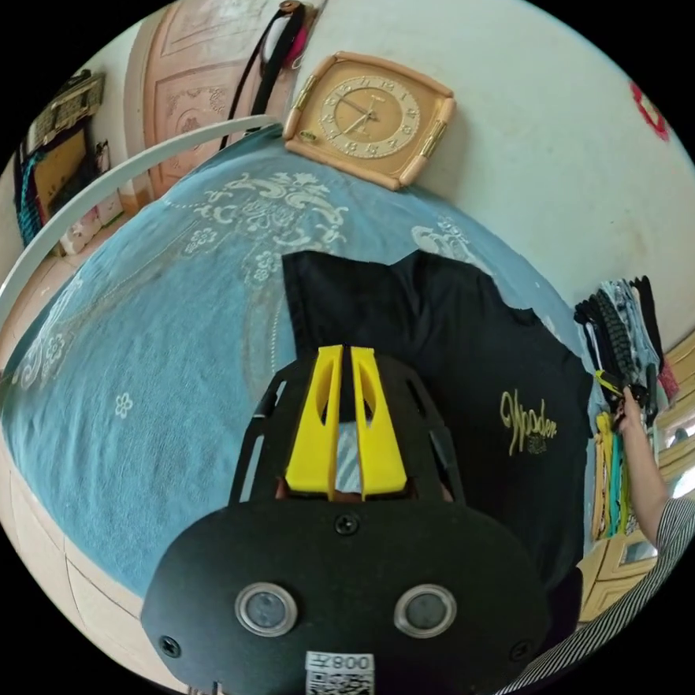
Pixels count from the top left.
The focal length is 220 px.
Input: Give me the depth of pixel (480, 415).
Output: 0.315 metres
Input: Any idea how far pixel (198, 444) is from pixel (480, 415)?
Output: 0.397 metres
Input: Guess how far pixel (325, 230) is from the lens.
Output: 0.404 metres
Input: If I'm looking through this camera, how far away is pixel (504, 321)?
Output: 0.449 metres
Input: Please give distance of pixel (504, 321) from pixel (220, 432).
Output: 0.587 metres
Input: Can you estimate how far pixel (325, 230) is from pixel (351, 232)?
Output: 0.056 metres
Input: Tell me how far into the scene pixel (198, 444) sits, measured from the camera.
Output: 0.190 metres
Input: What distance separates pixel (220, 432) from the camera?
Output: 0.204 metres
